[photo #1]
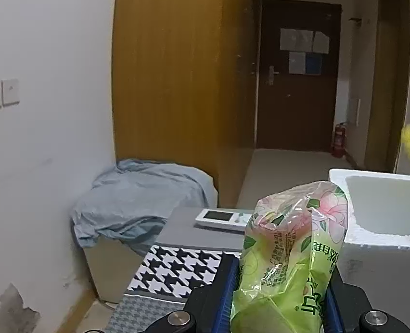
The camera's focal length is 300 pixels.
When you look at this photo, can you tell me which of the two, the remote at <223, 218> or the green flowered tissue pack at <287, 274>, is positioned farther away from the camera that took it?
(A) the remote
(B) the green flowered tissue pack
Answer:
A
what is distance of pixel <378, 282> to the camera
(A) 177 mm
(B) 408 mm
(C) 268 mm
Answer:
A
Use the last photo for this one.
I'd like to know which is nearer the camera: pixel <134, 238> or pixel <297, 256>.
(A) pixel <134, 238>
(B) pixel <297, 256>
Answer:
B
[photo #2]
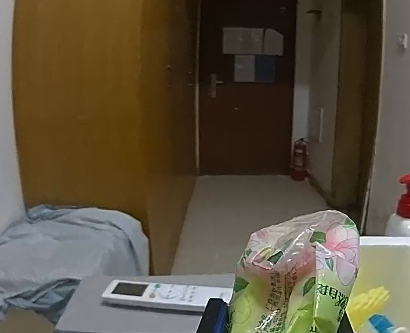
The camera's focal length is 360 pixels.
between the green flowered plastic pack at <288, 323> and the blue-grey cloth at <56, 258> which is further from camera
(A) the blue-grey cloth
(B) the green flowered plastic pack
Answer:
A
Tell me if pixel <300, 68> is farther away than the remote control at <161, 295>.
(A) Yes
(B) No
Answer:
A
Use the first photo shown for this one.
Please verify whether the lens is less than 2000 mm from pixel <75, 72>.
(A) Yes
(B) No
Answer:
A
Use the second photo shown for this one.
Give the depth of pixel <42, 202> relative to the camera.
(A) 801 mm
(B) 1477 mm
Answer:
B
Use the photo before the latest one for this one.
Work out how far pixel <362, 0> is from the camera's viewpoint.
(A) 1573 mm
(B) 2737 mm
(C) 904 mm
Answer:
B
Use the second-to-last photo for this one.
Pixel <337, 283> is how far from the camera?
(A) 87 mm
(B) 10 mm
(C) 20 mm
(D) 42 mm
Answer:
A
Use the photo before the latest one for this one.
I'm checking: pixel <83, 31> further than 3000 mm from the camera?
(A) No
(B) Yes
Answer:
A
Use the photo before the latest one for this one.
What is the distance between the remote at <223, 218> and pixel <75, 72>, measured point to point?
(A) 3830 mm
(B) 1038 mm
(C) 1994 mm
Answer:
B
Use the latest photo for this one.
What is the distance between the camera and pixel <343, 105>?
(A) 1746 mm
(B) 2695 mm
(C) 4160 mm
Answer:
B
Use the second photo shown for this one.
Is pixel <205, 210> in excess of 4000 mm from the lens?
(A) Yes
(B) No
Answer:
B
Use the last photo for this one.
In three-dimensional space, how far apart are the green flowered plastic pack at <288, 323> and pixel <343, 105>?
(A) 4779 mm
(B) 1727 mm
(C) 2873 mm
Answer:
C
